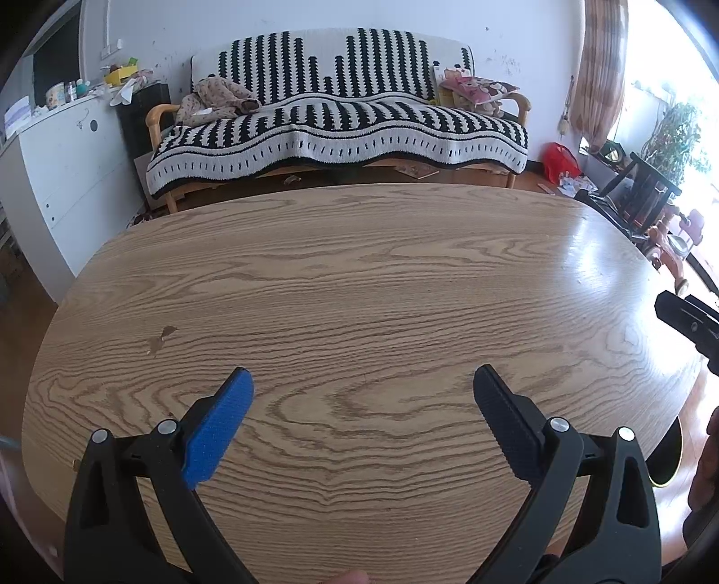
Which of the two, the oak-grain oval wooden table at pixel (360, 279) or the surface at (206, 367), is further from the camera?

The oak-grain oval wooden table at pixel (360, 279)

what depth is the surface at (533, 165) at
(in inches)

74.5 inches

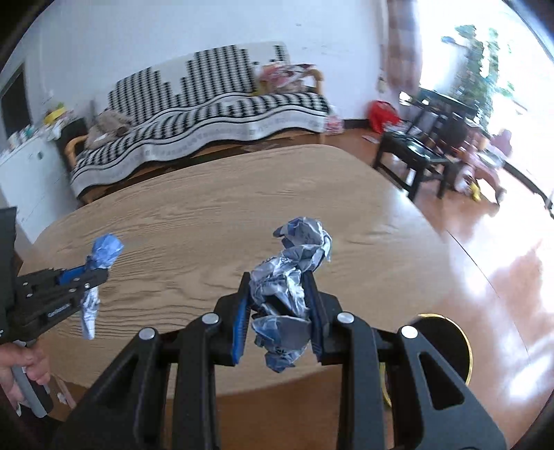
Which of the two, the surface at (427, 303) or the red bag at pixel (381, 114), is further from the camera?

The red bag at pixel (381, 114)

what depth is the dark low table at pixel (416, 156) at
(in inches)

36.8 inches

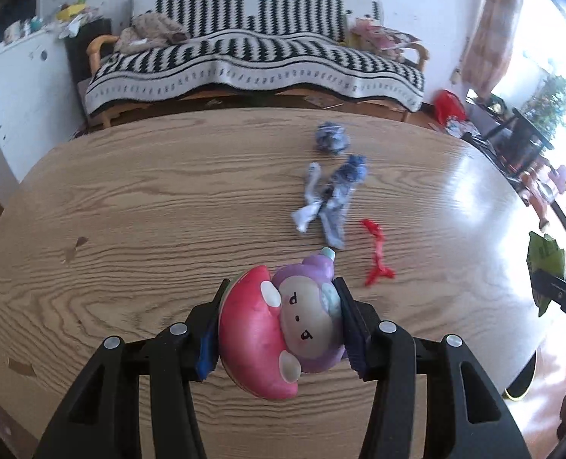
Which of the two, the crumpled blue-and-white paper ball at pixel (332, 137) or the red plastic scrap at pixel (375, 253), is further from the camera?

The crumpled blue-and-white paper ball

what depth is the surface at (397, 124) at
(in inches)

17.5 inches

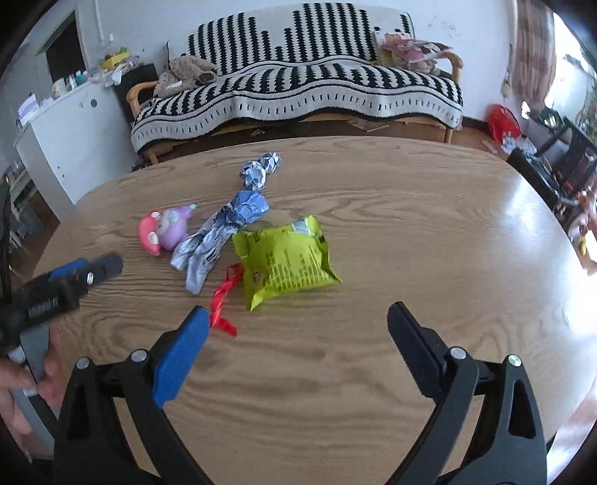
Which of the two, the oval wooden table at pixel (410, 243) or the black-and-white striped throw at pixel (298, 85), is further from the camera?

The black-and-white striped throw

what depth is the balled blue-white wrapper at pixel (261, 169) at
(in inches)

11.2 inches

